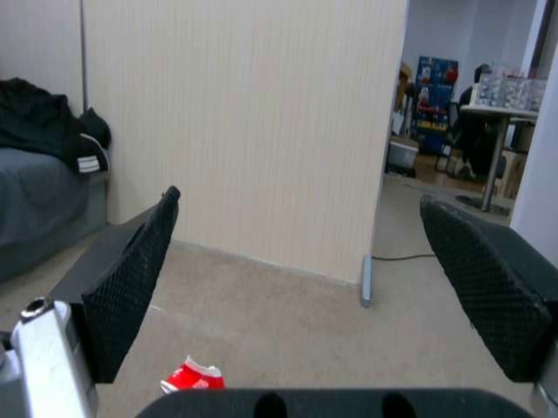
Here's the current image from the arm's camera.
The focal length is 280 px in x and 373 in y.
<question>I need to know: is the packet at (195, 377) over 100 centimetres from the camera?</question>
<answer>No</answer>
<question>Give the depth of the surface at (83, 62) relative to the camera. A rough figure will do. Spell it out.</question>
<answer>One hundred twenty centimetres</answer>
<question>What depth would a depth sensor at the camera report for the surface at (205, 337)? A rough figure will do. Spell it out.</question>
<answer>Eighty-one centimetres</answer>
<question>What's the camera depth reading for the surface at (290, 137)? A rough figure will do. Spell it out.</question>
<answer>One hundred eleven centimetres</answer>
